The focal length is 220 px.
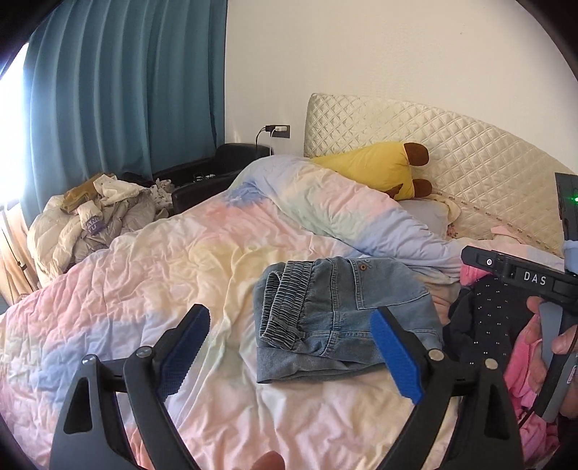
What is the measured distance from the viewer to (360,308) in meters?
0.374

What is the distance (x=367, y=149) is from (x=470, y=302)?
62.1cm

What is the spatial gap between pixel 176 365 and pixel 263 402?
27.5 cm

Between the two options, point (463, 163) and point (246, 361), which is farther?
point (463, 163)

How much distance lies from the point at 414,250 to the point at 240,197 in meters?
0.679

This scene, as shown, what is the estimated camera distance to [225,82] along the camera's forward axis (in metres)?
1.416

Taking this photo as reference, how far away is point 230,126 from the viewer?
159.8cm

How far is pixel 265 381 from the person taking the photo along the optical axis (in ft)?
0.953

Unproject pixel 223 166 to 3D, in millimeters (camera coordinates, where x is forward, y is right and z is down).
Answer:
(1642, -524, -643)

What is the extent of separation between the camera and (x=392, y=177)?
647 millimetres

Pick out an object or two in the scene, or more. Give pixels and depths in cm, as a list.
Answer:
- jeans (340, 318): 33.9 cm
- quilt (152, 275): 49.5 cm

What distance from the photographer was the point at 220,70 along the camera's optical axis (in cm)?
132.9

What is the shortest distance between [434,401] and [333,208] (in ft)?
2.044

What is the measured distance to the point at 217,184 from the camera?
106.3 centimetres

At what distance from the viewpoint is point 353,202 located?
0.627 meters

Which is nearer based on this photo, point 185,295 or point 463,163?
point 185,295

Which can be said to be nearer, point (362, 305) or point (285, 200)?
point (362, 305)

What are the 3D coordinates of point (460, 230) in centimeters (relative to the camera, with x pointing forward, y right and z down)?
(69.5, 69.8, -6.9)
